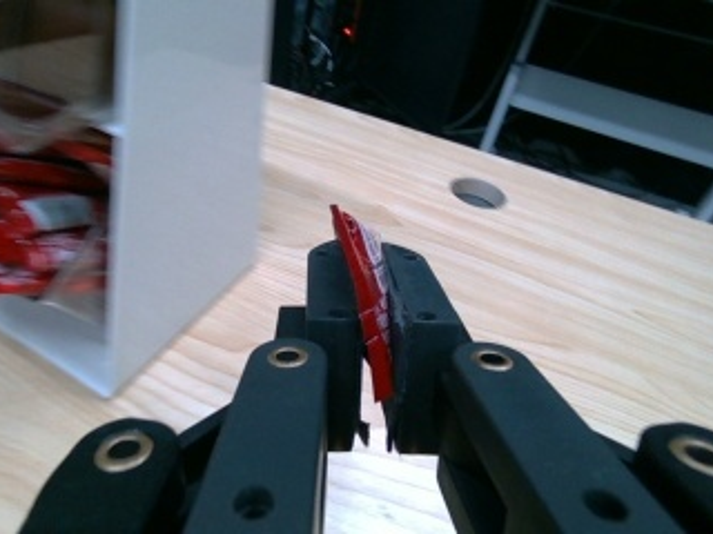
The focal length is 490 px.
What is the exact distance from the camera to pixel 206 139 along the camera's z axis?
0.21 metres

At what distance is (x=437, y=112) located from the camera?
1.55m

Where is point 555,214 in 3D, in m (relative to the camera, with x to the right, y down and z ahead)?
(0.170, -0.045, 0.429)

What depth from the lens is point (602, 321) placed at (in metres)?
0.33

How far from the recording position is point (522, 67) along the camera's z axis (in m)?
1.62

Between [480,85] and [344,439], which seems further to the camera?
[480,85]

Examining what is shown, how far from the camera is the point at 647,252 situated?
0.41 metres

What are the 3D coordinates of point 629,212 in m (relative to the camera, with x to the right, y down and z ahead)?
(0.247, -0.049, 0.456)

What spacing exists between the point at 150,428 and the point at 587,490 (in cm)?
5.1

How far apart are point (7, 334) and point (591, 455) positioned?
0.28 meters

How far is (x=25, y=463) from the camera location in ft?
0.64

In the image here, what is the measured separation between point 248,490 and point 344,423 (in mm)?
35

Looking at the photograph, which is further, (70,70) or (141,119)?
(141,119)

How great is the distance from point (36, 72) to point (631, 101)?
6.498 feet

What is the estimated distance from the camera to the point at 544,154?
6.477 feet

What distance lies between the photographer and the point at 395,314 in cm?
8.7

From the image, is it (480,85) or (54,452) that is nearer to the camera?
(54,452)
